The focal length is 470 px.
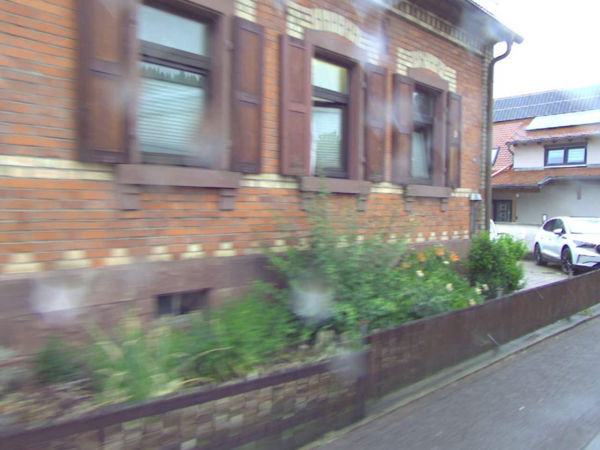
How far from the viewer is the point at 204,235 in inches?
180

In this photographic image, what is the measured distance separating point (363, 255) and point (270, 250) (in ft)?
3.34

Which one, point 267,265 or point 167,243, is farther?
point 267,265

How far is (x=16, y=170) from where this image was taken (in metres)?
3.34

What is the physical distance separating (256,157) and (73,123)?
193 cm

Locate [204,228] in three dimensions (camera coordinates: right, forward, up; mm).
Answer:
(-957, 4590, -36)

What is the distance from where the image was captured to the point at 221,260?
4673 millimetres

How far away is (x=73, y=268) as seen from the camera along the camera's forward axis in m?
3.65

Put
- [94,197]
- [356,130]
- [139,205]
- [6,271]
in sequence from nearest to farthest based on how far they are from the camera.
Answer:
[6,271] → [94,197] → [139,205] → [356,130]

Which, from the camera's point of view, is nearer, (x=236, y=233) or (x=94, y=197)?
(x=94, y=197)

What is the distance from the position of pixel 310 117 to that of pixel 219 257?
198cm

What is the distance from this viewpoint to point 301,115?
17.8 ft

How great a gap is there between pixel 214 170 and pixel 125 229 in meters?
1.05

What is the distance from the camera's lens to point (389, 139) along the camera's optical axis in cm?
686

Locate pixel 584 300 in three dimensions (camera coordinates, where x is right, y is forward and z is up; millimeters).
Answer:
(3908, 6887, -1004)

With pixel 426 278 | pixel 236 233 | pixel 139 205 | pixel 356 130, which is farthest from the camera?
pixel 356 130

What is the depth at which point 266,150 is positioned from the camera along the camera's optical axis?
16.9ft

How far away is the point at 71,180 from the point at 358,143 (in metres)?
3.84

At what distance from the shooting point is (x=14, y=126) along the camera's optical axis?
130 inches

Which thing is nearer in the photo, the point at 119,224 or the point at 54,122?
the point at 54,122

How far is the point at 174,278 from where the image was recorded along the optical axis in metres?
4.29

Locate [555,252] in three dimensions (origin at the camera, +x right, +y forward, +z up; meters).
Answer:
(7.58, 14.78, -0.80)

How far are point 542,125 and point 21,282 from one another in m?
26.0
